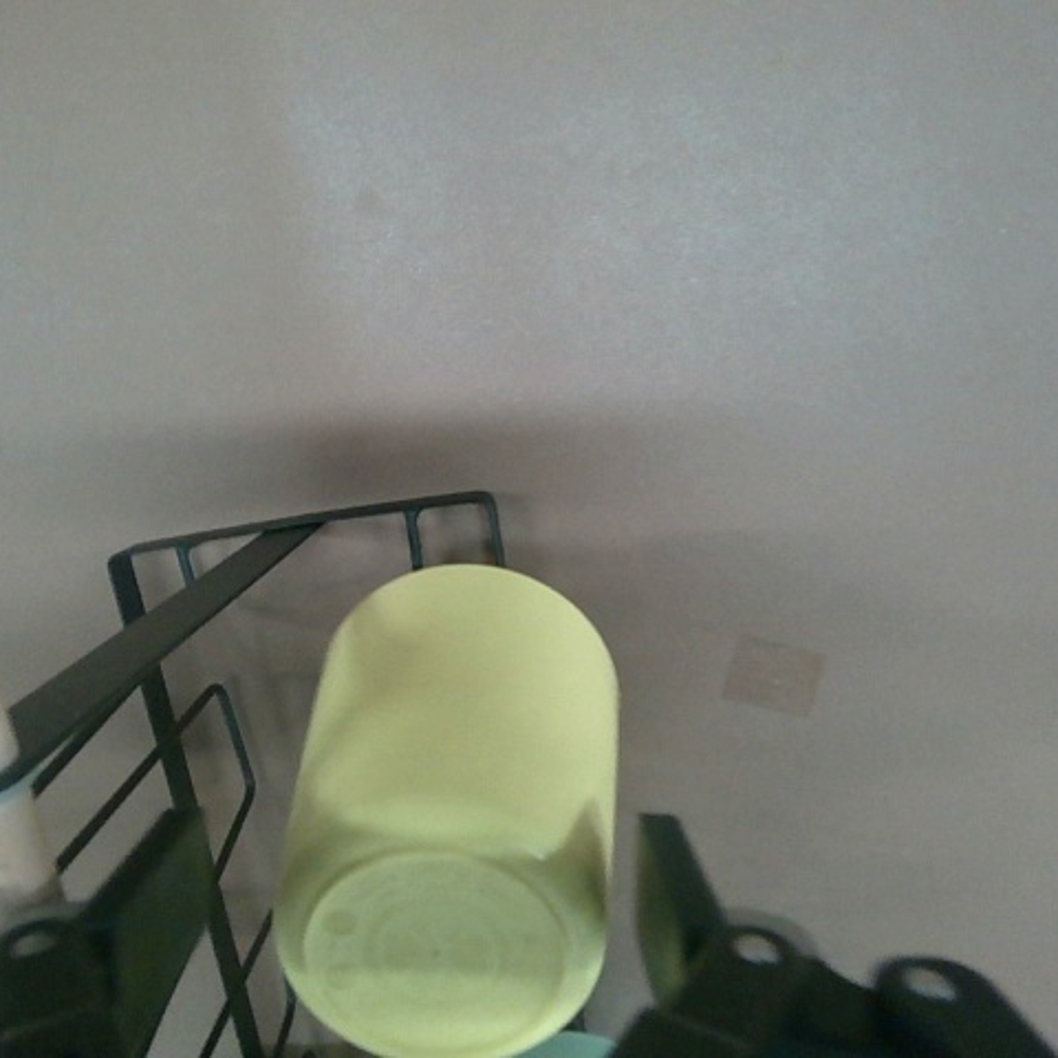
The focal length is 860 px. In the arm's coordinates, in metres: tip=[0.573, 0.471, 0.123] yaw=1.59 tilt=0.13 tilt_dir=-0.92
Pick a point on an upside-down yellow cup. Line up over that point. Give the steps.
Upside-down yellow cup: pixel (452, 774)
Spot straight below the gripper: (427, 842)
Gap right in the picture ≈ 0.008 m
Gap up in the picture ≈ 0.023 m
Picture right, in the arm's axes = (cos(yaw), sin(yaw)) = (cos(1.59), sin(1.59)) = (-0.019, 1.000)
Picture up, in the arm's axes = (-sin(yaw), cos(yaw)) = (-1.000, -0.019)
Move = gap right · picture right + gap up · picture up = 0.008 · (-0.019, 1.000) + 0.023 · (-1.000, -0.019) = (-0.023, 0.008) m
New position = tip + move = (0.573, 0.471) + (-0.023, 0.008) = (0.550, 0.479) m
Length of the move = √((-0.023)² + 0.008²) = 0.024 m
Lined up to begin with (within 0.02 m)? 0.024 ≥ 0.02, so no
